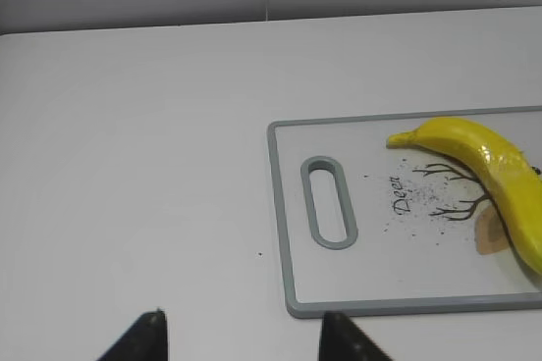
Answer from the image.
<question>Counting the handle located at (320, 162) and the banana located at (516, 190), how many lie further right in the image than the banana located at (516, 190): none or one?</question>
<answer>None.</answer>
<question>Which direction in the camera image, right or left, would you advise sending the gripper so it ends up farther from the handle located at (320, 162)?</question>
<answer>Left.</answer>
